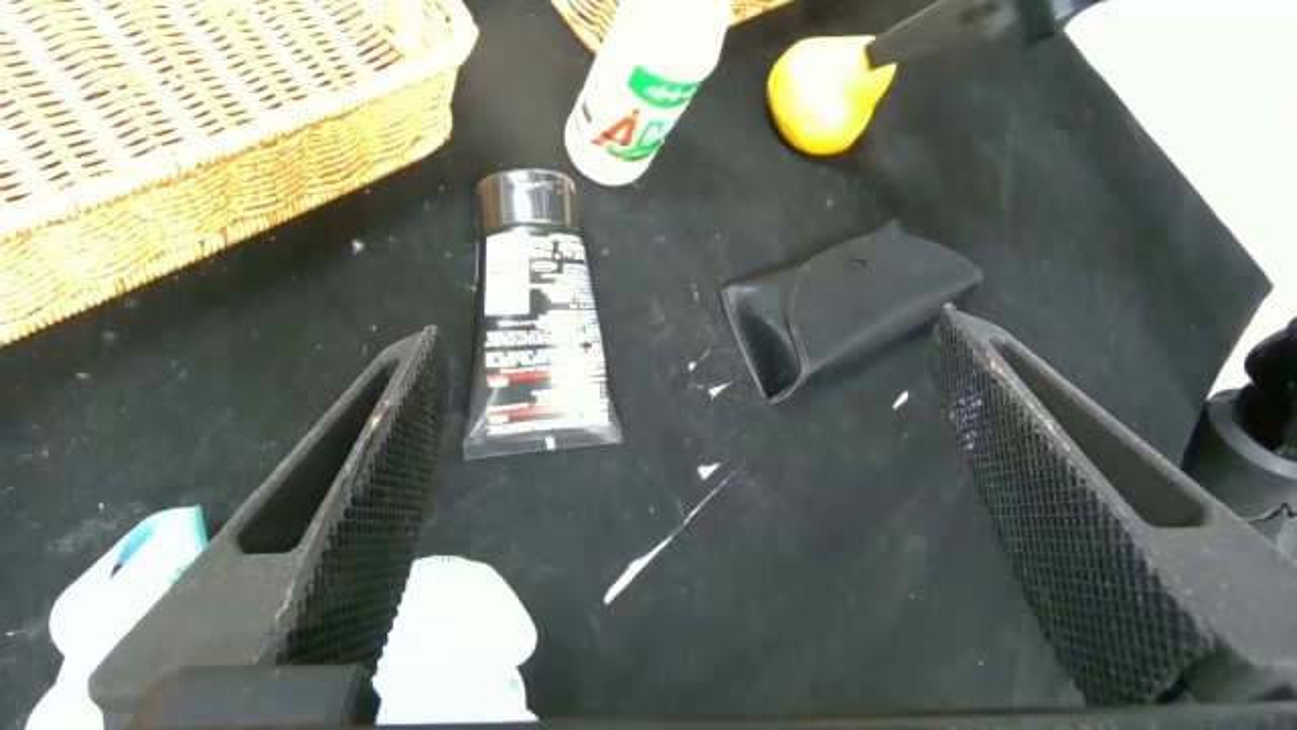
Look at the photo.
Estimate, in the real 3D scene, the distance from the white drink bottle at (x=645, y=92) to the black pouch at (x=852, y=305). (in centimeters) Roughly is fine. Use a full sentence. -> The vector from the white drink bottle to the black pouch has a length of 17 cm.
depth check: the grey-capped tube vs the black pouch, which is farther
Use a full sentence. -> Between the grey-capped tube and the black pouch, the object deeper in the scene is the black pouch.
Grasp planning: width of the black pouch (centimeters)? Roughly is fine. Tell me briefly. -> The estimated width of the black pouch is 7 cm.
